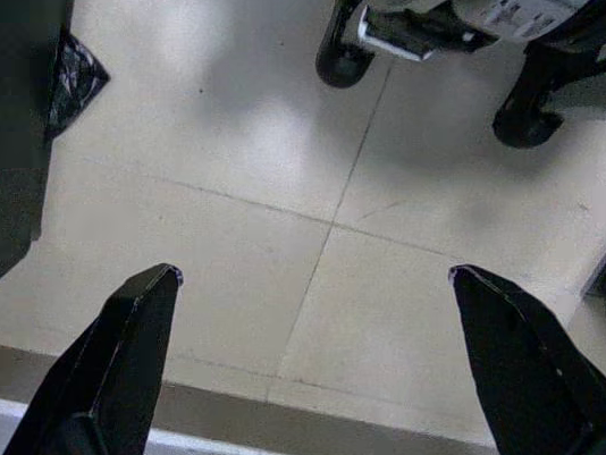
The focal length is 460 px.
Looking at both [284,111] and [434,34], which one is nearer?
[434,34]

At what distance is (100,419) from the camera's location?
0.225 feet

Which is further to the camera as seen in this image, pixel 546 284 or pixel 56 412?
pixel 546 284

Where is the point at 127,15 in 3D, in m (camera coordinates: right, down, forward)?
(-0.205, -0.249, 0.529)

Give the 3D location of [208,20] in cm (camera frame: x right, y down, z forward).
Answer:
(-11.1, -24.2, 53.4)

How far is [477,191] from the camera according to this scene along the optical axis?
2.017 feet

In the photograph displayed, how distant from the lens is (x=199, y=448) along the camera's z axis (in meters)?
0.716

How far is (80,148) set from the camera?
23.10 inches

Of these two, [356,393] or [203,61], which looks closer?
[203,61]

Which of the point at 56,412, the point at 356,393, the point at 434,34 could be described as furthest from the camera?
the point at 356,393

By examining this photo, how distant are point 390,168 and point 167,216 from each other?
12.20 inches

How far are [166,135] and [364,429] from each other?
1.911 feet

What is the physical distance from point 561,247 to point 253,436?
54.1 cm

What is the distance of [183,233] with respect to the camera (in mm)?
645

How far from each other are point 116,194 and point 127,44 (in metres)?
0.194

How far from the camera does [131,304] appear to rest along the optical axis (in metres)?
0.085

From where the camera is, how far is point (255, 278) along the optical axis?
67.7 cm

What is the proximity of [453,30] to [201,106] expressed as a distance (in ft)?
1.189

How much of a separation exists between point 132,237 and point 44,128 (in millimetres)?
181

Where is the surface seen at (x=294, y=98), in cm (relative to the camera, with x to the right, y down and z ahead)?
(-1.1, -16.1, 57.4)

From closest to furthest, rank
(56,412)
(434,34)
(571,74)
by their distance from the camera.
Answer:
(56,412), (434,34), (571,74)

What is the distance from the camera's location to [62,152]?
58.9 cm

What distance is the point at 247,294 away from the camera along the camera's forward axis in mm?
688
